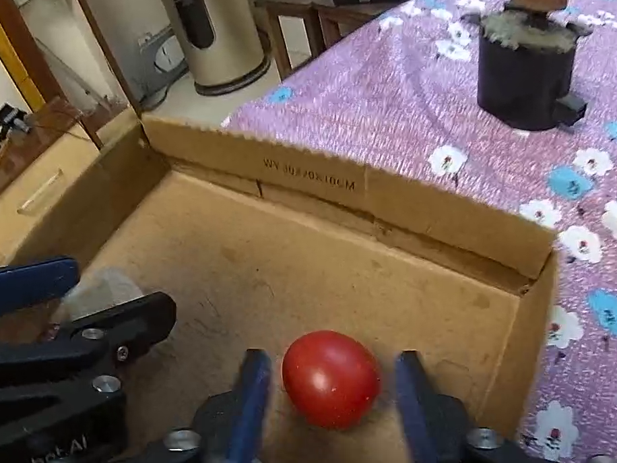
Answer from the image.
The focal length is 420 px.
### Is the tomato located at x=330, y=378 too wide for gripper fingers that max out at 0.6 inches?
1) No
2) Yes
2

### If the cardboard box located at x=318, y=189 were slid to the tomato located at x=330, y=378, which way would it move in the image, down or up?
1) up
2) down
2

